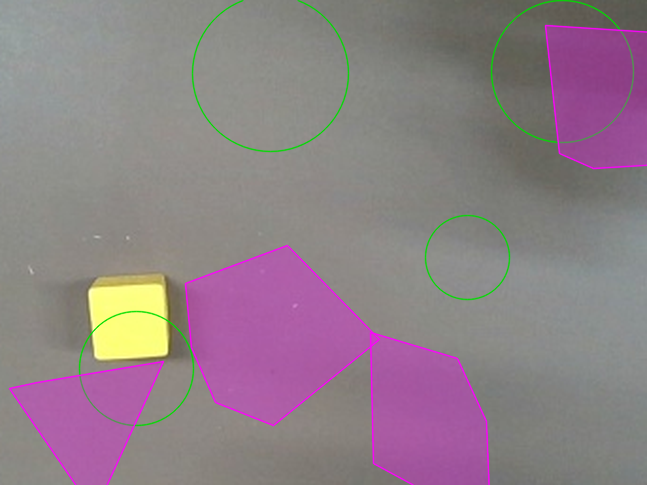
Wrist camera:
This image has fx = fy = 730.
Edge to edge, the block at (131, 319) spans 2.1 in.
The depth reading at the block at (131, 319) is 19.0 in.
